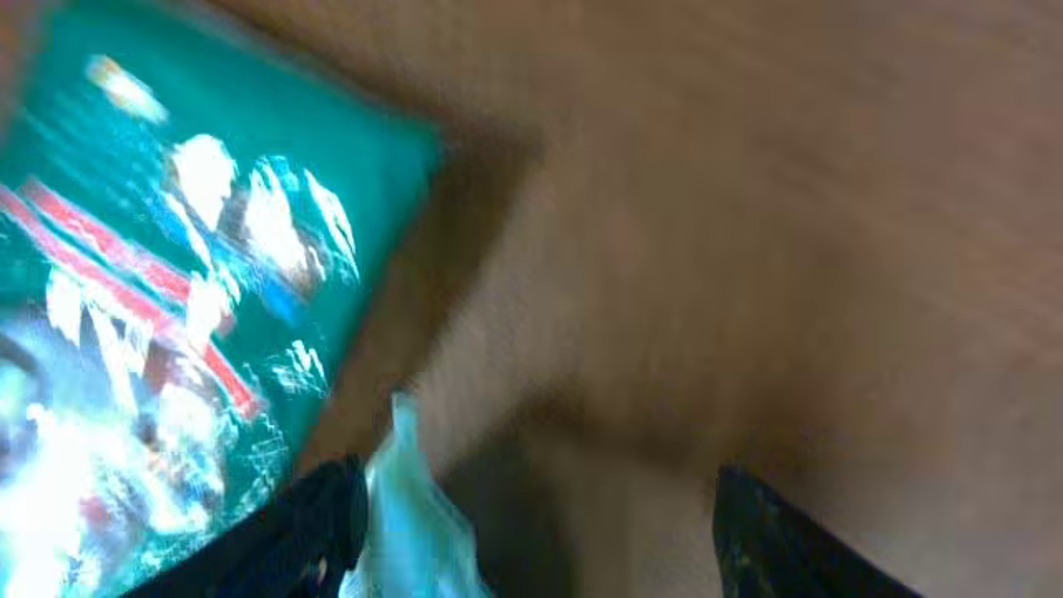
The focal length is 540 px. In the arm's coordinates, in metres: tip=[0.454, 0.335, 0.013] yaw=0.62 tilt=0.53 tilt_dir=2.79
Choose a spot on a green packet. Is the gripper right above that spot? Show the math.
Green packet: at (183, 283)
Where the gripper would land: (556, 462)
Offset right in the image ≈ -0.085 m
Offset up in the image ≈ 0.038 m
Image right, in the arm's axes = (cos(yaw), sin(yaw)) = (cos(0.62), sin(0.62)) = (0.814, 0.581)
Image up, in the arm's axes = (-sin(yaw), cos(yaw)) = (-0.581, 0.814)
Move = offset right * image right + offset up * image up = -0.085 * (0.814, 0.581) + 0.038 * (-0.581, 0.814) = (-0.091, -0.018) m
Target = tip + move = (0.454, 0.335) + (-0.091, -0.018) = (0.363, 0.317) m
Distance to move = sqrt((-0.091)^2 + (-0.018)^2) = 0.093 m
Lined up (within 0.02 m)? 0.093 >= 0.02, so no
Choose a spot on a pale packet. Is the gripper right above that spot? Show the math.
Pale packet: at (422, 532)
Where the gripper would land: (556, 462)
Offset right in the image ≈ -0.018 m
Offset up in the image ≈ -0.008 m
Image right, in the arm's axes = (cos(yaw), sin(yaw)) = (cos(0.62), sin(0.62)) = (0.814, 0.581)
Image up, in the arm's axes = (-sin(yaw), cos(yaw)) = (-0.581, 0.814)
Move = offset right * image right + offset up * image up = -0.018 * (0.814, 0.581) + (-0.008) * (-0.581, 0.814) = (-0.010, -0.017) m
Target = tip + move = (0.454, 0.335) + (-0.010, -0.017) = (0.444, 0.318) m
Distance to move = sqrt((-0.010)^2 + (-0.017)^2) = 0.01972 m
Lined up (within 0.02 m)? 0.01972 < 0.02, so yes
